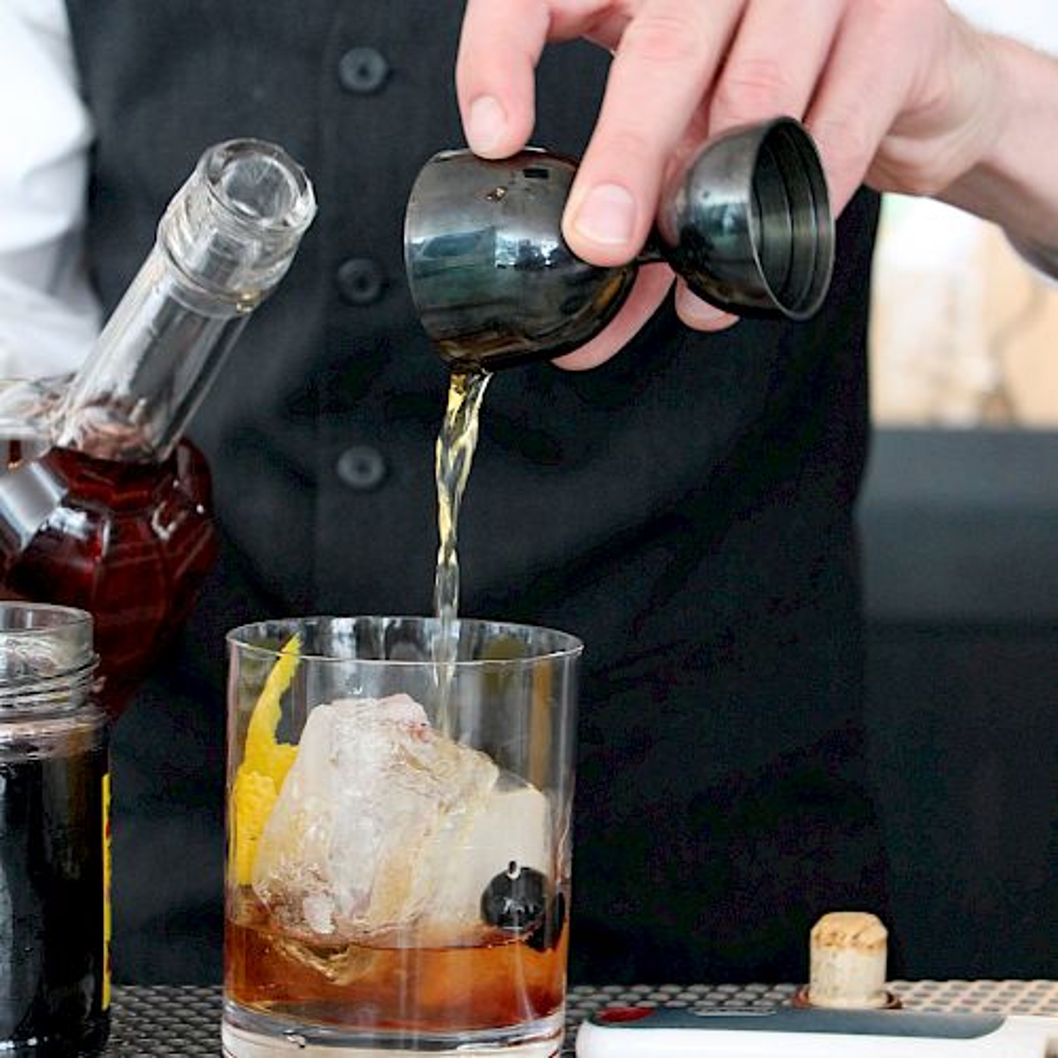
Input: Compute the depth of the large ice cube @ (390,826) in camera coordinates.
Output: About 77.6 centimeters.
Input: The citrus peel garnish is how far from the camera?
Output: About 79.6 centimeters.
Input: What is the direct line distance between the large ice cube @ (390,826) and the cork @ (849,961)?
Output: About 13.0 centimeters.
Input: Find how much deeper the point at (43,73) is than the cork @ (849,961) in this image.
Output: About 32.5 centimeters.
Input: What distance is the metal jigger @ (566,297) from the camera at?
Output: About 81.7 centimeters.
